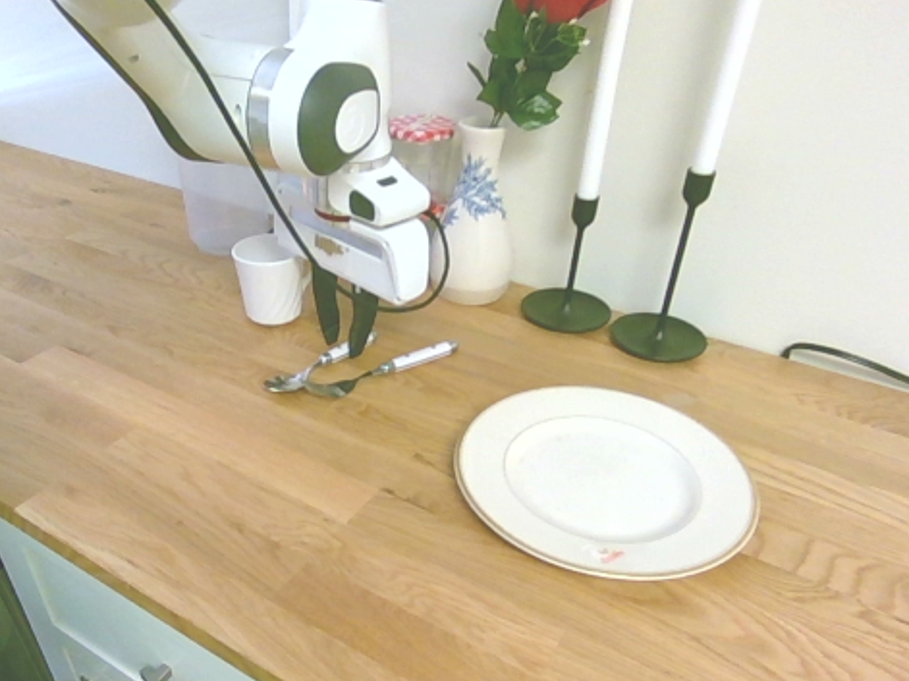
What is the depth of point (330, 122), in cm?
57.6
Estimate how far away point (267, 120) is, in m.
0.577
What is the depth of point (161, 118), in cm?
61.7
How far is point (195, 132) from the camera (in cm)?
61.5
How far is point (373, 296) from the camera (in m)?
0.775
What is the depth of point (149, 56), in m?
0.551
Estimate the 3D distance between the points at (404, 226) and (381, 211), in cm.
3.4
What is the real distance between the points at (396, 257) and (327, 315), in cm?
16.3
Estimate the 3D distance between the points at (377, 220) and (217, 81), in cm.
17.3
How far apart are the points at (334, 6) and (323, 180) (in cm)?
14.0
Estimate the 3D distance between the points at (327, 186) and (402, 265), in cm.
9.9
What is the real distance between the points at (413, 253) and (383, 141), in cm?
10.2
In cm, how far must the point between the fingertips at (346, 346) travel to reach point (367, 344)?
3.4
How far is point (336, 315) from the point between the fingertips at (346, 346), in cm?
3.6
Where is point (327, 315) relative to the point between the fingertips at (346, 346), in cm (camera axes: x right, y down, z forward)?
-2.1, -3.2, -1.4
